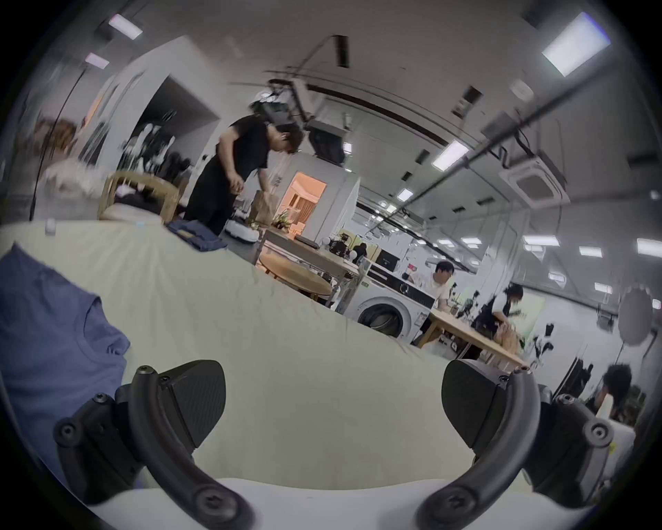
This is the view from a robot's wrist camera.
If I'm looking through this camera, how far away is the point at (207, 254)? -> Maybe 65.4 cm.
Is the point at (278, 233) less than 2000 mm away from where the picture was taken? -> Yes
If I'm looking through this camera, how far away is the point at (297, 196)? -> Roughly 637.2 cm.
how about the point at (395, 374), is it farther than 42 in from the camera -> No
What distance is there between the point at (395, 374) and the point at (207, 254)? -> They're about 83.3 cm apart.
